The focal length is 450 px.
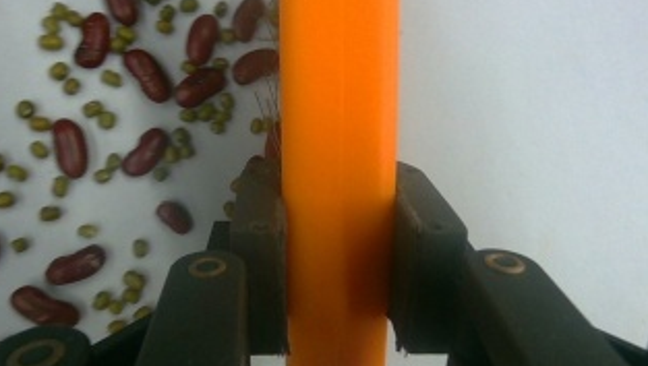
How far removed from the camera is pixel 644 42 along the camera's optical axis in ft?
0.80

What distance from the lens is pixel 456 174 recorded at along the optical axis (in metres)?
0.18

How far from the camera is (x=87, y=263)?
12.0cm

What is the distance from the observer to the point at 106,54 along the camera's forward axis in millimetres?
125

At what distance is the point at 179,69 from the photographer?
0.14m

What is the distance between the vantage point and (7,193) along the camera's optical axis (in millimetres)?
113

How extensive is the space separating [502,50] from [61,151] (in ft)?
0.57

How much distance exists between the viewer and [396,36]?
2.86 inches

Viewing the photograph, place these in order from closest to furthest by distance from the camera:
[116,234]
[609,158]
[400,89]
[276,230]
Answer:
[276,230], [116,234], [400,89], [609,158]

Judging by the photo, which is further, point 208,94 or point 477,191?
point 477,191

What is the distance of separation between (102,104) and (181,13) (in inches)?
1.47

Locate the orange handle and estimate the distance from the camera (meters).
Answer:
[338, 172], 0.072 meters

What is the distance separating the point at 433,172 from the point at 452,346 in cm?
11.2

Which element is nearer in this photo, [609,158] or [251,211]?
[251,211]

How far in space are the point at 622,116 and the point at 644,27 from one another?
1.98 inches

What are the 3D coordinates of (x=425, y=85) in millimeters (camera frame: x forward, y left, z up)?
(180, -39, 38)

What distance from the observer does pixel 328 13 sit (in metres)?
0.07

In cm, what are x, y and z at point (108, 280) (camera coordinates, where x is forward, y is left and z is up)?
(12.4, 6.2, -2.8)
